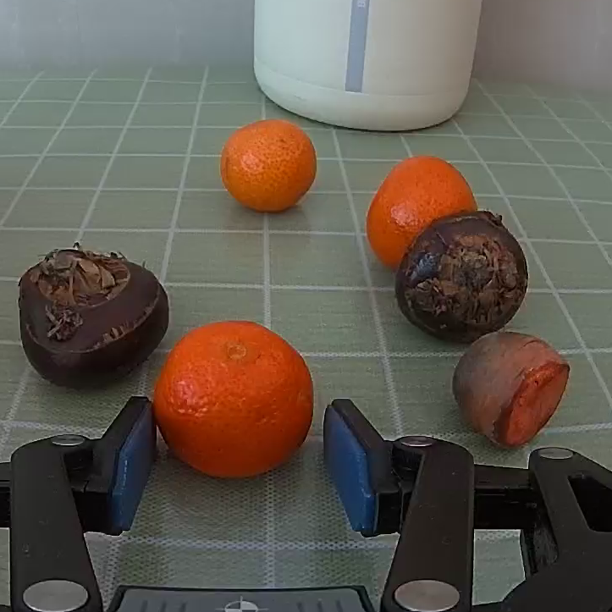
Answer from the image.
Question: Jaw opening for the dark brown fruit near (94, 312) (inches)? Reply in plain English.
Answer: Side to side, the width of the dark brown fruit near (94, 312) is about 1.7 in.

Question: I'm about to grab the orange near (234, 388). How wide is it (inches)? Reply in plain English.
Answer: In reality, the orange near (234, 388) is 1.5 in wide.

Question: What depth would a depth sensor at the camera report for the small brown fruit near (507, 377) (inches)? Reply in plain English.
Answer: Judging by eye, the small brown fruit near (507, 377) is 6.0 in from the camera.

